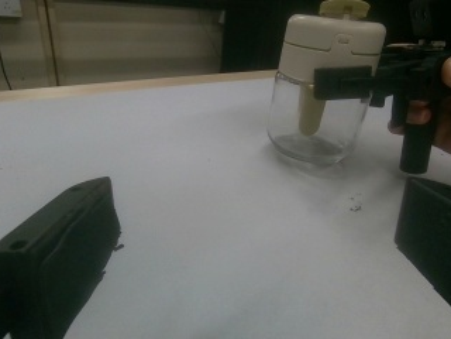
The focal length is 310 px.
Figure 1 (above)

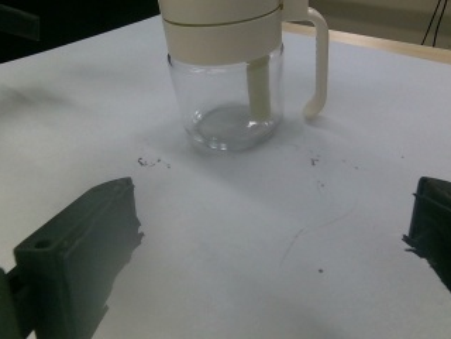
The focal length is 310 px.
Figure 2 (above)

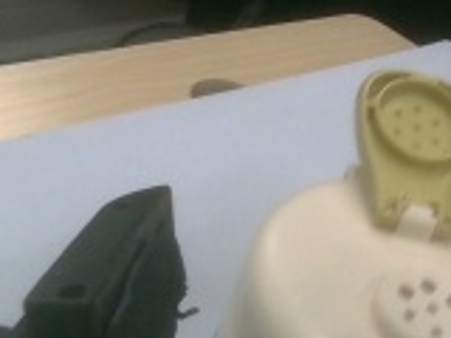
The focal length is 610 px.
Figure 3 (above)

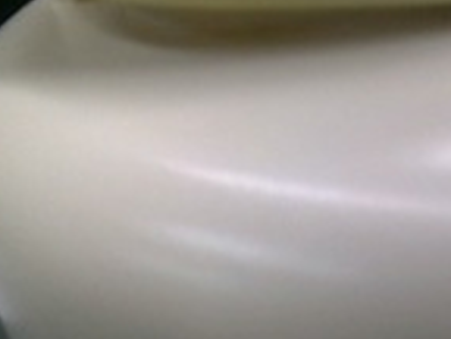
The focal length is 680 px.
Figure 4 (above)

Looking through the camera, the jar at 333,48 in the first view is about 8.9in away.
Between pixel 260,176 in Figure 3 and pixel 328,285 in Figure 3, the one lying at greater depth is pixel 260,176 in Figure 3.
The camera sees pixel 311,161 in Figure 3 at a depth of 14.6in.
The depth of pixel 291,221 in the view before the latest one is 5.8in.
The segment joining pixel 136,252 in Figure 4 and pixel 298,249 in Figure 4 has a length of 0.5in.
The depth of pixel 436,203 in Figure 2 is 3.0in.
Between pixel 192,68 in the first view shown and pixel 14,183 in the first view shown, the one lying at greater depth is pixel 192,68 in the first view shown.
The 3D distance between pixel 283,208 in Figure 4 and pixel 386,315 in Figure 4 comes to 0.4in.
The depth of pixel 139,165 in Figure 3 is 13.2in.
